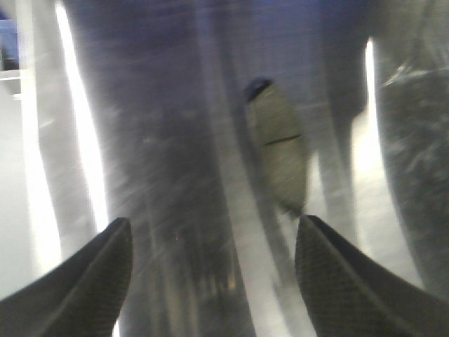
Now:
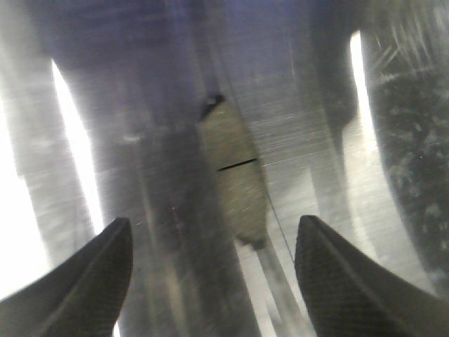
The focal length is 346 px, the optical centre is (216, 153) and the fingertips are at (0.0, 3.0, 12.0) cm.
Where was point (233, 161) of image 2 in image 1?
[279, 136]
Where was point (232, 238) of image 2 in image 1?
[276, 205]
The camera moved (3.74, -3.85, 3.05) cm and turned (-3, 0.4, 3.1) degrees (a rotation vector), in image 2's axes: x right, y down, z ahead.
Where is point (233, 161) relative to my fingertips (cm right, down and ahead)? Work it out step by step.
Match in image 1: (279, 136)
Lens distortion: small
Corrected for the turn = (279, 136) rotated by (3, -0.4, -3.1) degrees = (275, 114)
Disparity in y = 114 - 161 = -47 px
Pixels from centre = 114 - 153 = -39 px
Depth = (focal length * move down - pixels from centre * move ahead) / disparity = (346 * (-3.85) - (-39) * 3.05) / (-47) = (-1332.1 - (-118.95)) / (-47) = -1213.15 / (-47) = 25.8 cm
Right of the camera = (x - centre x) * depth / focal length = (233 - 216) * 25.8 / 346 = 1.3 cm
Down from the camera = (y - centre y) * depth / focal length = (161 - 153) * 25.8 / 346 = 0.6 cm
From the fingertips = (right, down, depth) - fingertips = (1.3, 0.6, 25.8) - (0.0, 3.0, 12.0) = (1.3, -2.4, 13.8) cm
Between the fingers? no
